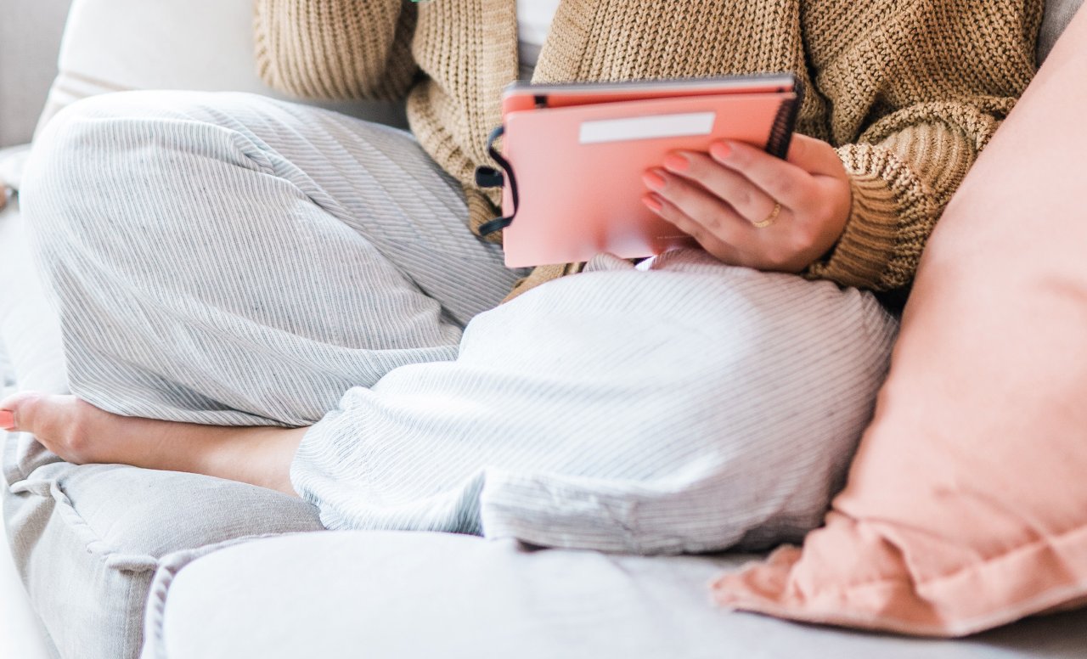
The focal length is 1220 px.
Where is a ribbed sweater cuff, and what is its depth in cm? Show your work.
Position in the image: (877, 223)
Opposite edges: (865, 288), (890, 152)
Span in the image = √((890 − 865)² + (288 − 152)²) = 138 px
True span ≈ 10.6 cm
Depth = focal length × true span / span in the image = 1220 × 10.6 / 138 = 93.7 cm
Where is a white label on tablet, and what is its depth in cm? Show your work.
Position in the image: (647, 127)
Opposite edges: (581, 132), (712, 121)
Span in the image = √((712 − 581)² + (132 − 121)²) = 131 px
True span ≈ 8.9 cm
Depth = focal length × true span / span in the image = 1220 × 8.9 / 131 = 82.9 cm
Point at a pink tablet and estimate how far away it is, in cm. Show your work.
Position in the image: (612, 157)
Opposite edges: (490, 226), (796, 82)
Span in the image = √((796 − 490)² + (226 − 82)²) = 338 px
True span ≈ 23.4 cm
Depth = focal length × true span / span in the image = 1220 × 23.4 / 338 = 84.5 cm
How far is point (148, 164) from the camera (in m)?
1.06
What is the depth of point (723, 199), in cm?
88.5
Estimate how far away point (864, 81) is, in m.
1.04
